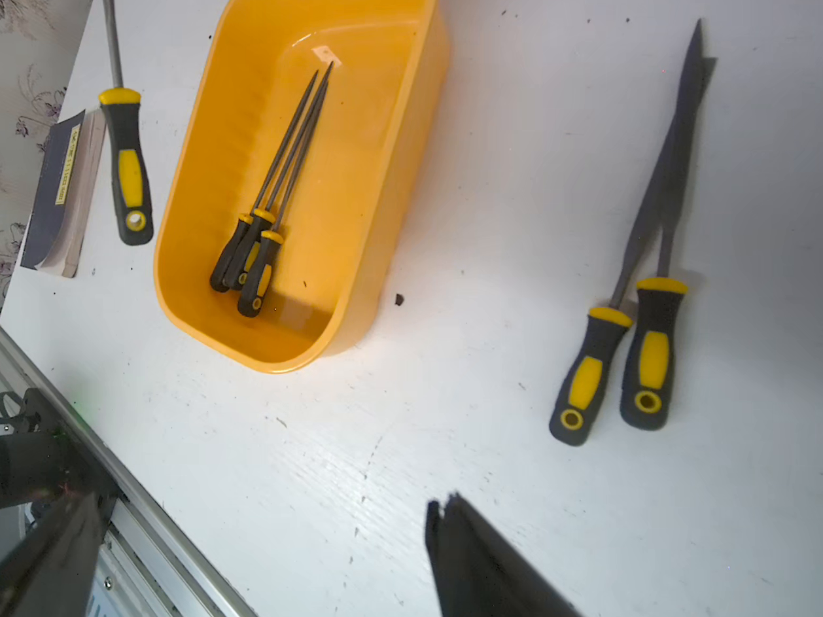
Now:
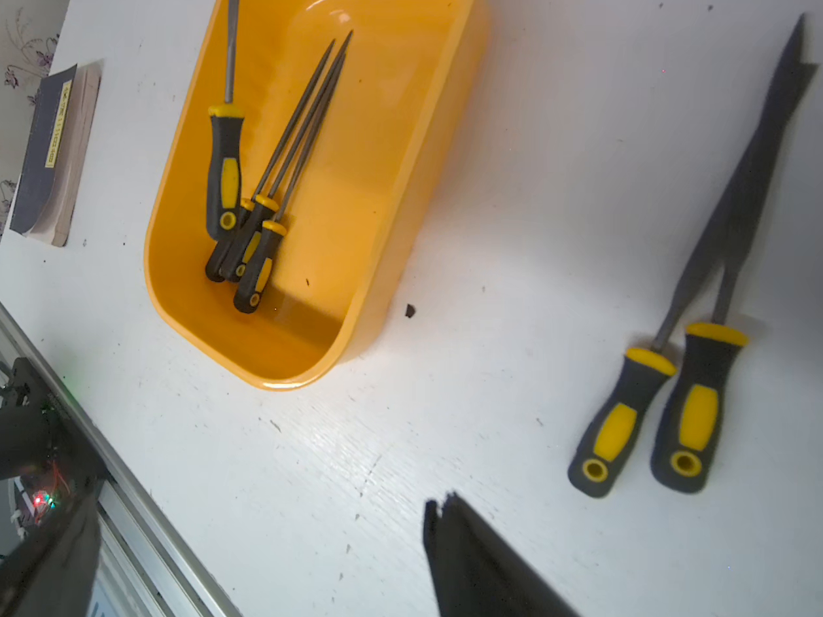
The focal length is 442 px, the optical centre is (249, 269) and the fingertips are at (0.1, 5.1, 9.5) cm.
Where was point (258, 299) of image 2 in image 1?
[260, 303]
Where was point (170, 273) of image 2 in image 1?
[177, 280]
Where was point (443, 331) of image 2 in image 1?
[430, 314]
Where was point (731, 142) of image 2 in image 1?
[657, 126]
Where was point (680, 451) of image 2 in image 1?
[641, 391]
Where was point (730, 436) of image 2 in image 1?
[683, 373]
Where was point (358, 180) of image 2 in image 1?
[344, 189]
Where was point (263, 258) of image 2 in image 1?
[263, 265]
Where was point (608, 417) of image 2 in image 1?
[578, 369]
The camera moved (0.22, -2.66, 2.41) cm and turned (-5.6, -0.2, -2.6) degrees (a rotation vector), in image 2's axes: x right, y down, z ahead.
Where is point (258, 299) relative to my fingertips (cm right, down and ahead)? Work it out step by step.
Match in image 1: (260, 303)
Lens distortion: small
With the camera's turn undone = (260, 303) rotated by (5.6, 0.2, 2.6) degrees = (261, 260)
Parallax in y = 260 - 299 = -39 px
Pixels from centre = 260 - 269 = -9 px
Depth = (focal length * move down - pixels from centre * move ahead) / parallax = (442 * (-2.66) - (-9) * 2.41) / (-39) = (-1175.72 - (-21.69)) / (-39) = -1154.03 / (-39) = 29.6 cm
Right of the camera ≈ 0.5 cm
Down from the camera ≈ 1.9 cm
From the fingertips = (right, down, depth) - fingertips = (0.5, 1.9, 29.6) - (0.1, 5.1, 9.5) = (0.4, -3.2, 20.1) cm
Between the fingers? no
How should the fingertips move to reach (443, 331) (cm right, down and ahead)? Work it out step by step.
Match in image 1: (430, 314)
Lens distortion: small
With the camera's turn undone = (430, 314) rotated by (5.6, 0.2, 2.6) degrees = (429, 279)
Parallax in y = 279 - 331 = -52 px
Pixels from centre = 279 - 269 = 10 px
Depth = (focal length * move down - pixels from centre * move ahead) / parallax = (442 * (-2.66) - 10 * 2.41) / (-52) = (-1175.72 - 24.1) / (-52) = -1199.82 / (-52) = 23.1 cm
Right of the camera ≈ 10.1 cm
Down from the camera ≈ 3.0 cm
From the fingertips = (right, down, depth) - fingertips = (10.1, 3.0, 23.1) - (0.1, 5.1, 9.5) = (10.0, -2.1, 13.6) cm
Between the fingers? no
